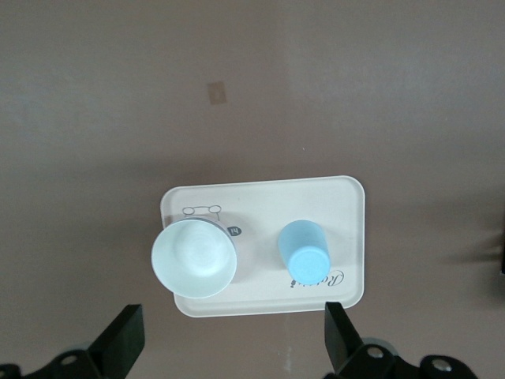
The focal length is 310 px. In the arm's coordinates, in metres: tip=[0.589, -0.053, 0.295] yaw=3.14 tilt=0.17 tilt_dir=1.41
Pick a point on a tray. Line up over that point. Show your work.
Tray: at (260, 198)
Where the gripper would land: (253, 183)
Gap right in the image ≈ 0.011 m
Gap up in the image ≈ -0.022 m
Image right, in the arm's axes = (cos(yaw), sin(yaw)) = (cos(3.14), sin(3.14)) = (-1.000, 0.002)
Image up, in the arm's axes = (-sin(yaw), cos(yaw)) = (-0.002, -1.000)
Move = gap right × image right + gap up × image up = 0.011 × (-1.000, 0.002) + (-0.022) × (-0.002, -1.000) = (-0.011, 0.022) m
Target = tip + move = (0.589, -0.053) + (-0.011, 0.022) = (0.578, -0.031) m
Length of the move = √((-0.011)² + 0.022²) = 0.025 m
Lined up to begin with (within 0.02 m)? 0.025 ≥ 0.02, so no
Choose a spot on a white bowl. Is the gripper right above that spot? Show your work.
White bowl: at (195, 258)
Where the gripper would land: (253, 183)
Gap right in the image ≈ -0.091 m
Gap up in the image ≈ -0.111 m
Image right, in the arm's axes = (cos(yaw), sin(yaw)) = (cos(3.14), sin(3.14)) = (-1.000, 0.002)
Image up, in the arm's axes = (-sin(yaw), cos(yaw)) = (-0.002, -1.000)
Move = gap right × image right + gap up × image up = -0.091 × (-1.000, 0.002) + (-0.111) × (-0.002, -1.000) = (0.091, 0.111) m
Target = tip + move = (0.589, -0.053) + (0.091, 0.111) = (0.680, 0.058) m
Length of the move = √(0.091² + 0.111²) = 0.144 m
Lined up (within 0.02 m)? 0.144 ≥ 0.02, so no
